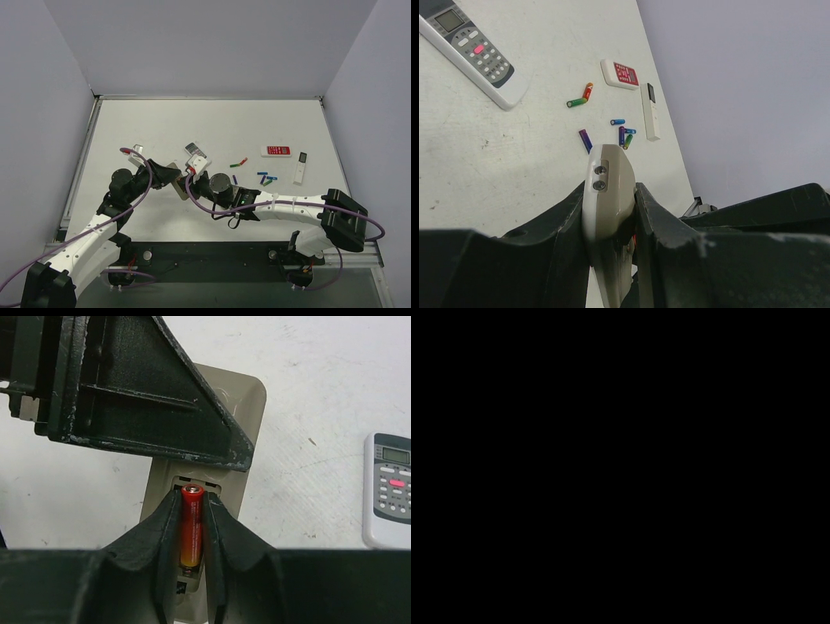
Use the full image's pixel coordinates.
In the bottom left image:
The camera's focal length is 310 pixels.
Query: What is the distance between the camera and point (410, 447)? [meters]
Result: 0.34 m.
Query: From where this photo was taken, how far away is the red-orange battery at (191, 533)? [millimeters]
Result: 143 mm.
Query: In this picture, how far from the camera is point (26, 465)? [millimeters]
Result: 362 mm.
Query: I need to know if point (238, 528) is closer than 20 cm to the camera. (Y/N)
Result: Y.
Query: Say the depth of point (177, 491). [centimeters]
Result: 14 cm.
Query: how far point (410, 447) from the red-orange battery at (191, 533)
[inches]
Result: 12 in.
